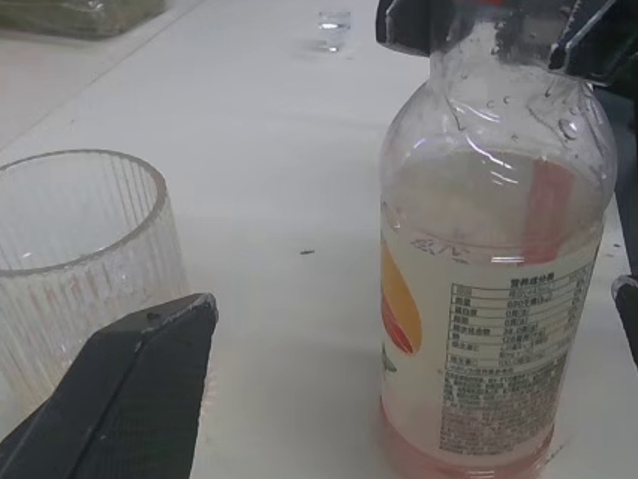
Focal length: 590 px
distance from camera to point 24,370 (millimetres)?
187mm

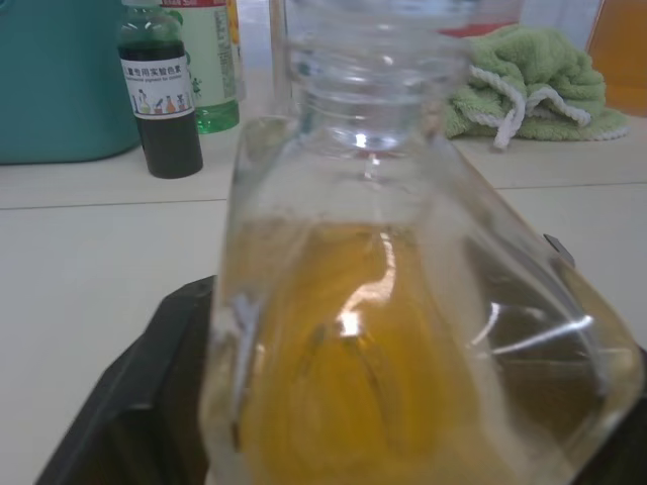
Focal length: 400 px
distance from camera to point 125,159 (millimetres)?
292mm

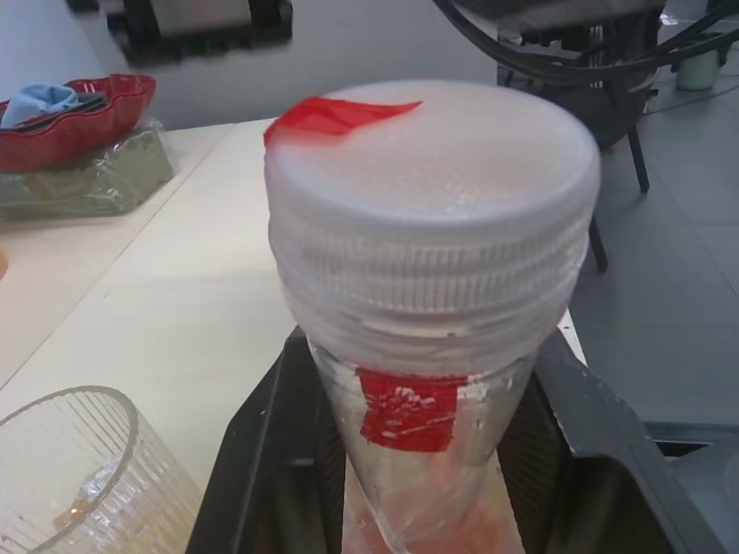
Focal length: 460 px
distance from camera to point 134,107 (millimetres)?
504mm

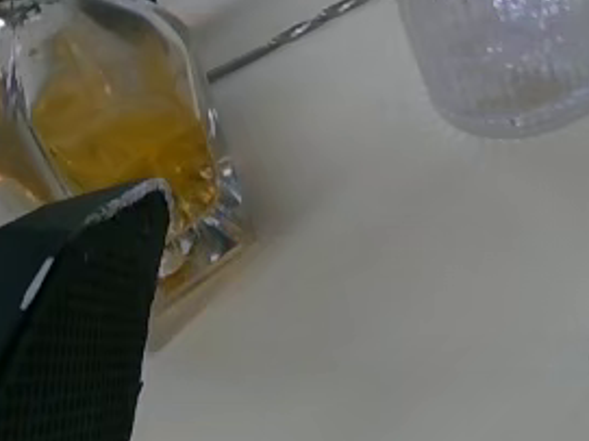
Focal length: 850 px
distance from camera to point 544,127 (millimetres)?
272mm

